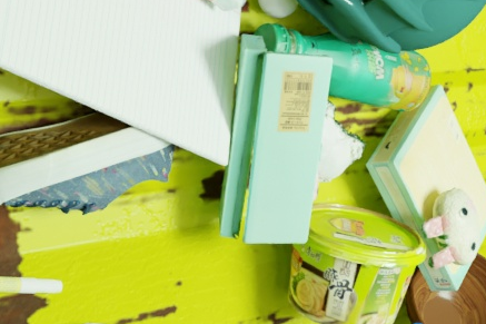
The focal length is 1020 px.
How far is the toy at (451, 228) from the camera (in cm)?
112.4
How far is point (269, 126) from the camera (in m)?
0.93
